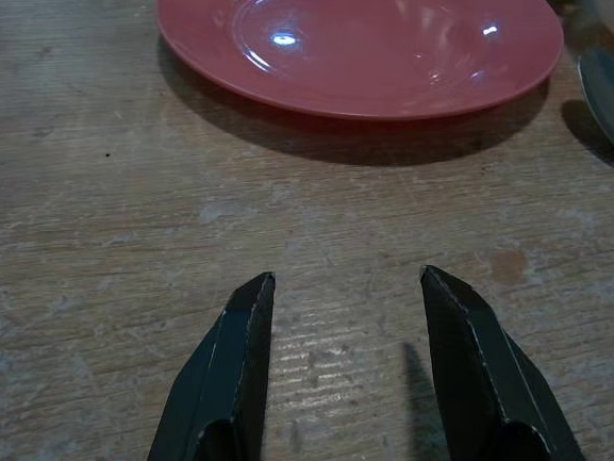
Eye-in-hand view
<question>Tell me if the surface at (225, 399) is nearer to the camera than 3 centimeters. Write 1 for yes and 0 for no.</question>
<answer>0</answer>
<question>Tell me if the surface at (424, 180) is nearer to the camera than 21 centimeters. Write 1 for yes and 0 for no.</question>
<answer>1</answer>
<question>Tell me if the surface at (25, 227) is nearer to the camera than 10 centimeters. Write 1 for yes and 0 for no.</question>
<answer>0</answer>
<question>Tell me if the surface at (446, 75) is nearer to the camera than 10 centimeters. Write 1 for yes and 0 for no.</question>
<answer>0</answer>
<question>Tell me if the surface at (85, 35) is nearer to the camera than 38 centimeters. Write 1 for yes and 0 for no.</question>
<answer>1</answer>
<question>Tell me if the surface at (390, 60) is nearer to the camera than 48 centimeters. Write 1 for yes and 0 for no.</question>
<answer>1</answer>
